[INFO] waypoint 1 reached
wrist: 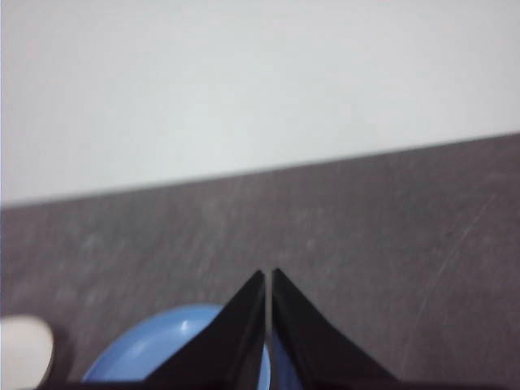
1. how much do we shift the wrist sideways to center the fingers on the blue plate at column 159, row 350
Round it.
Left by 12 centimetres
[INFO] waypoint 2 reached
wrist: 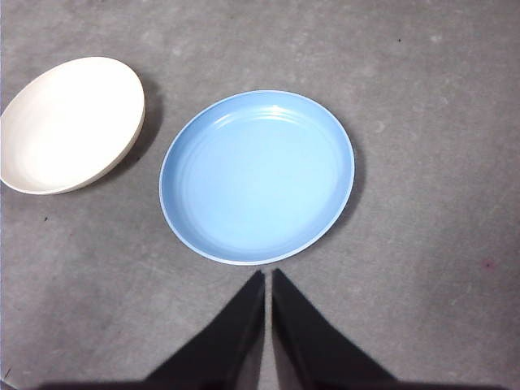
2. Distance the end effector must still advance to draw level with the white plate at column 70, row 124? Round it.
35 centimetres
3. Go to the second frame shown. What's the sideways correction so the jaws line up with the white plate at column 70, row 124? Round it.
Left by 24 centimetres
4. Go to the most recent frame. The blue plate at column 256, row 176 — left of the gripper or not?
Yes
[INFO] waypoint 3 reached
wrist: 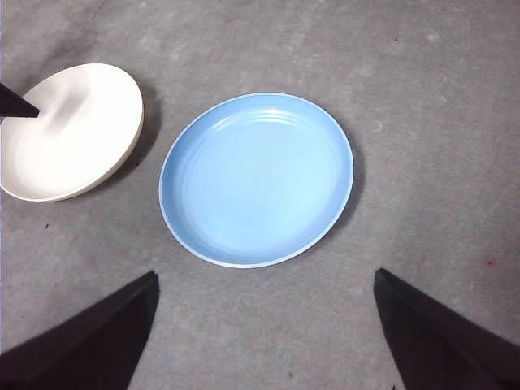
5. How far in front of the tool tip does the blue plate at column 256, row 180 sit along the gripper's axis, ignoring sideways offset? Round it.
26 centimetres
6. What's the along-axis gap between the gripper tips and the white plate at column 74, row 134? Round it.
35 centimetres
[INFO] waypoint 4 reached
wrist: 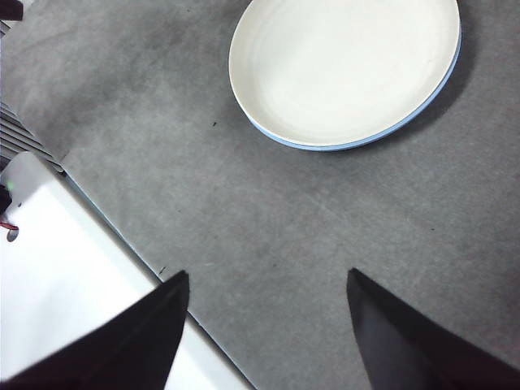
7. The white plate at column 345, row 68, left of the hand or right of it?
Right
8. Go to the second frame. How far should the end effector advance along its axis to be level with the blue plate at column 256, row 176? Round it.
27 centimetres
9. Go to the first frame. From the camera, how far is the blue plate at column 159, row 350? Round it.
42 centimetres
